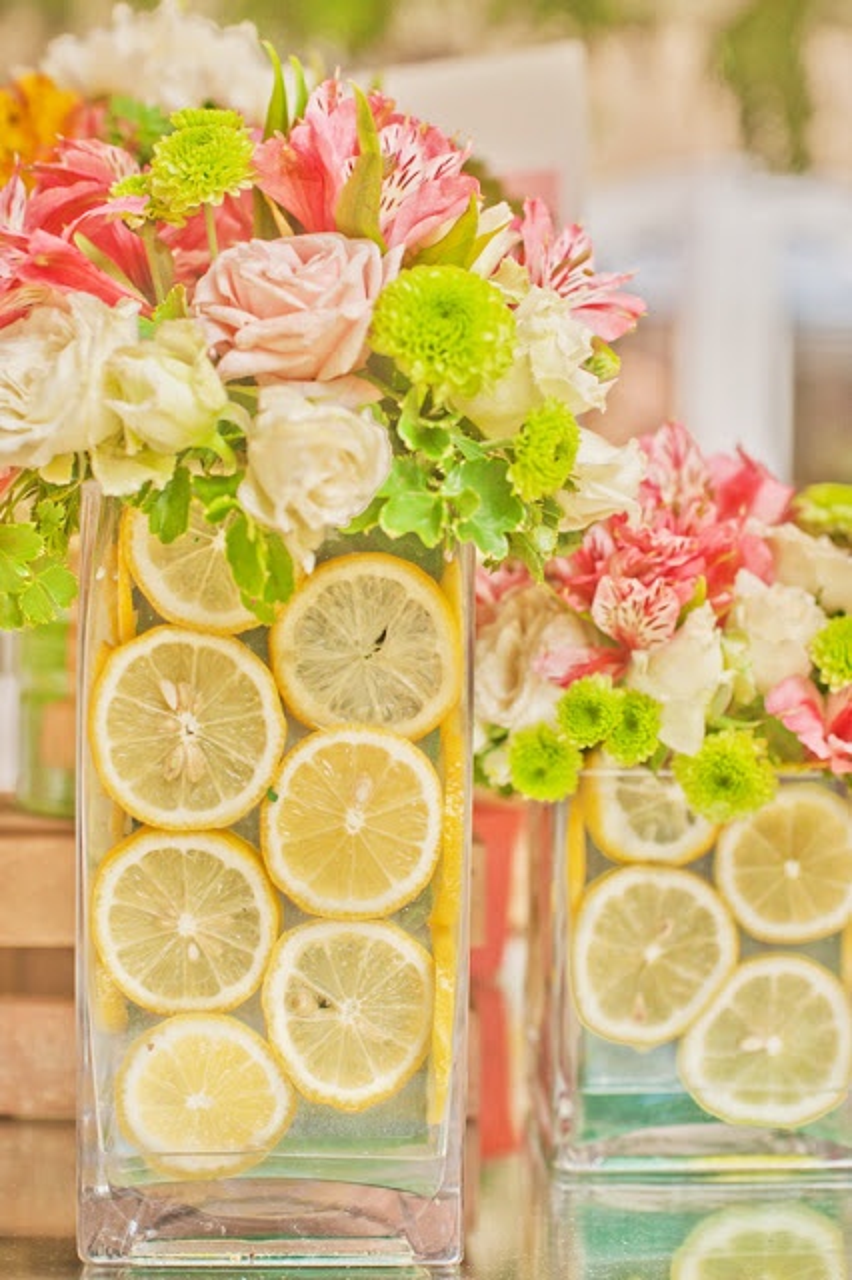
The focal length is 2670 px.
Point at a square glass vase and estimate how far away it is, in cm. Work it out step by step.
Position in the image: (271, 913)
Edge pixels: (211, 529), (271, 1261)
Size in the image = √((271 − 211)² + (1261 − 529)²) = 734 px
Actual size ≈ 22.4 cm
Distance = focal length × actual size / size in the image = 2670 × 22.4 / 734 = 81.5 cm
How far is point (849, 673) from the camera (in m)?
0.886
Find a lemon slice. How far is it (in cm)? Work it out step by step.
Position in the image: (185, 729)
Edge pixels: (153, 629), (219, 825)
Size in the image = √((219 − 153)² + (825 − 629)²) = 207 px
Actual size ≈ 6.3 cm
Distance = focal length × actual size / size in the image = 2670 × 6.3 / 207 = 81.3 cm
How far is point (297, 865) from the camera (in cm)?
80.9
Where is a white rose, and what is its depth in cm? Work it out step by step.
Position in the image: (311, 467)
Edge pixels: (297, 559), (323, 401)
Size in the image = √((323 − 297)² + (559 − 401)²) = 160 px
Actual size ≈ 4.5 cm
Distance = focal length × actual size / size in the image = 2670 × 4.5 / 160 = 75.1 cm
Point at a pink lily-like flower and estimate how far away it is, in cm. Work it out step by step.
Position in the image: (335, 159)
Edge pixels: (259, 147), (479, 193)
Size in the image = √((479 − 259)² + (193 − 147)²) = 225 px
Actual size ≈ 6.7 cm
Distance = focal length × actual size / size in the image = 2670 × 6.7 / 225 = 79.5 cm
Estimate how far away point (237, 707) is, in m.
0.810
